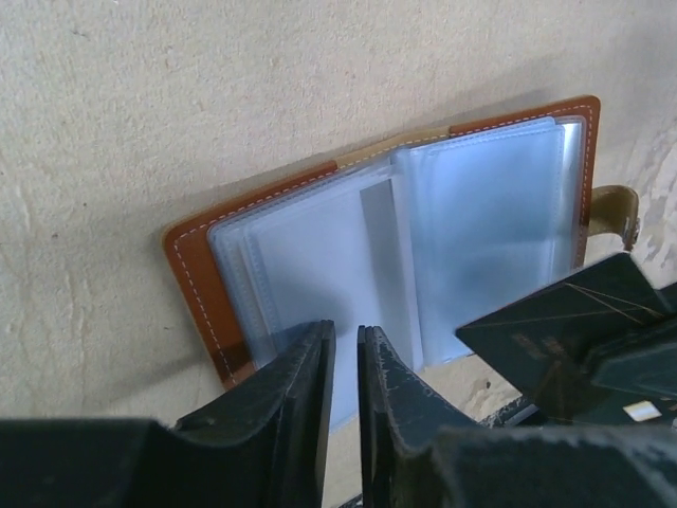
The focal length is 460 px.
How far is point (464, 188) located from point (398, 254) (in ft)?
0.107

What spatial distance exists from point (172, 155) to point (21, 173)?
0.111ft

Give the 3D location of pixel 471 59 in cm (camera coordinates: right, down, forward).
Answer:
(4.8, -7.0, 16.2)

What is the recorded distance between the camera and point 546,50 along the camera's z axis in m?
0.179

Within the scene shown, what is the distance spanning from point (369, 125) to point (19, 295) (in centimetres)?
11.0

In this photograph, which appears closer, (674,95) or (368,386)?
(368,386)

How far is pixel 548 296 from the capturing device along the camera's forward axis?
12.4 cm

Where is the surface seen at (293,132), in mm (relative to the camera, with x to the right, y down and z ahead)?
(-13, -37, 139)

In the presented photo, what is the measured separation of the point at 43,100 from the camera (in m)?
0.107

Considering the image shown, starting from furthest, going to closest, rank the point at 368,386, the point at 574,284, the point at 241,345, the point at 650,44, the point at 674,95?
1. the point at 674,95
2. the point at 650,44
3. the point at 241,345
4. the point at 574,284
5. the point at 368,386

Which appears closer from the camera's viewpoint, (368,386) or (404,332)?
(368,386)

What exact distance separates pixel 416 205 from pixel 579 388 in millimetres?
82

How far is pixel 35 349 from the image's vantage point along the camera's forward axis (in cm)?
12.4

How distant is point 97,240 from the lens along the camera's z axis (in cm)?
12.2

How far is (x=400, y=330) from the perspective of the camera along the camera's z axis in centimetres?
17.7

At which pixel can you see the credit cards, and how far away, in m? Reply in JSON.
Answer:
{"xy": [559, 323], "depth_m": 0.129}

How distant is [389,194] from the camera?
0.152 metres

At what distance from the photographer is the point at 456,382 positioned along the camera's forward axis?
22.6 centimetres
